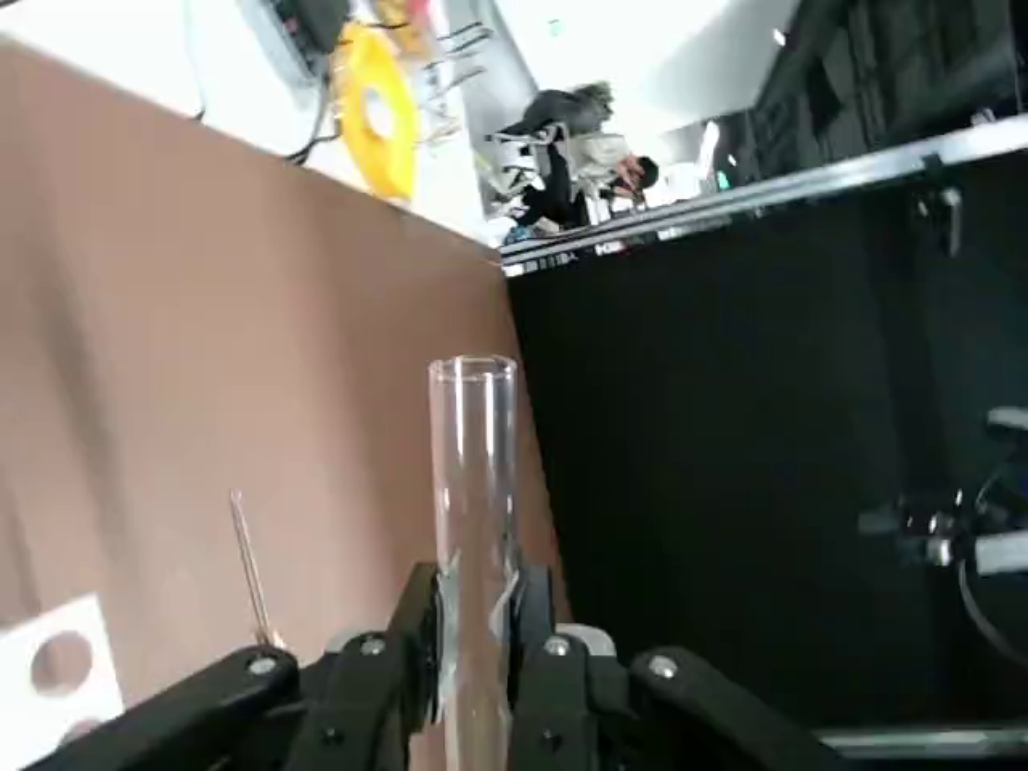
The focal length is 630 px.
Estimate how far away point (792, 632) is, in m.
1.32
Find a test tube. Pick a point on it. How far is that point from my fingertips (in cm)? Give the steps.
Where the fingertips would meet: pixel (483, 596), depth ≈ 15.6 cm
Test tube: pixel (473, 389), depth ≈ 12.6 cm
Forward = object depth - fingertip depth = 12.6 - 15.6 = -3.0 cm
Right of the fingertips ≈ -0.1 cm
Down from the fingertips ≈ -5.2 cm
Straight-line distance = √(forward² + right² + down²) = √((-3.0)² + (-0.1)² + (-5.2)²) = 6.0 cm
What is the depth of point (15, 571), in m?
0.30
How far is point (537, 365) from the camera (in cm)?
140.3
